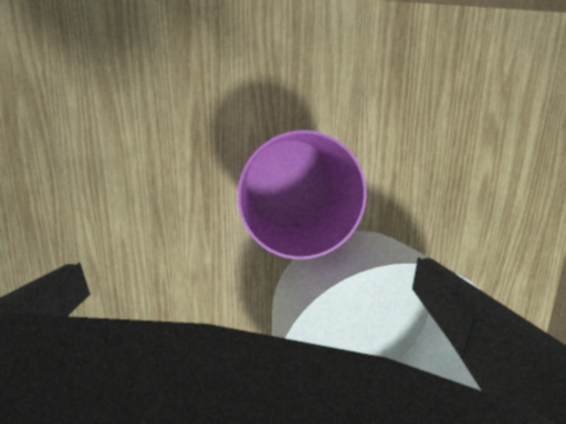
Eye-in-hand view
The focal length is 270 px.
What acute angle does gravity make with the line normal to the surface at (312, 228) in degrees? 89
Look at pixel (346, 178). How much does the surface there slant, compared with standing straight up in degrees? 1
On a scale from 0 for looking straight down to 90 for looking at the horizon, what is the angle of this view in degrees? 13
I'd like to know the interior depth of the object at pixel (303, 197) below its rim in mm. 82
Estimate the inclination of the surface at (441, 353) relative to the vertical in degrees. 2
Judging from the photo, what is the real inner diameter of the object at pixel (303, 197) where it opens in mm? 89
